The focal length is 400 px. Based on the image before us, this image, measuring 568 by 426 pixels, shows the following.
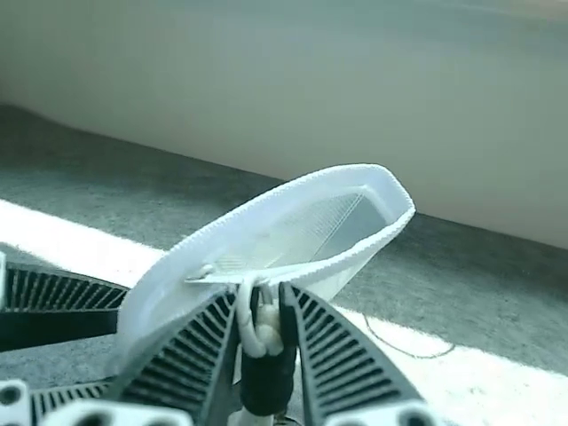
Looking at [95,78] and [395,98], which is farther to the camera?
[95,78]

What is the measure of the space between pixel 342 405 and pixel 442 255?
0.398 meters

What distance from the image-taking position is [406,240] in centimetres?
46.2

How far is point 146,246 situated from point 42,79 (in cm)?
37.1

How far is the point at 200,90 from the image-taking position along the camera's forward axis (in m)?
0.524

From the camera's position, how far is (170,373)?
0.086 meters

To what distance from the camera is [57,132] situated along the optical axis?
61.9 centimetres

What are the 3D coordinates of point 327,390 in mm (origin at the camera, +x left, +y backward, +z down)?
(-7, -84, 37)

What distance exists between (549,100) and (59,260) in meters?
0.510

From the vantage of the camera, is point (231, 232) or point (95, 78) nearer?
point (231, 232)

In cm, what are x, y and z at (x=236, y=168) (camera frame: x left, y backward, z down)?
(8.2, -57.0, -6.4)

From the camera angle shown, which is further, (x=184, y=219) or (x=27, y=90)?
(x=27, y=90)

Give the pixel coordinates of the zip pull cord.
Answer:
(257,324)

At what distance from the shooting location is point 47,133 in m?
0.614

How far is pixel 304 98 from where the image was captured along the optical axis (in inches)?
18.94

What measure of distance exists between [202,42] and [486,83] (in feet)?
1.065

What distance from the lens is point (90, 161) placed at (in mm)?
556

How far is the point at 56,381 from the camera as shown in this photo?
29.6 cm
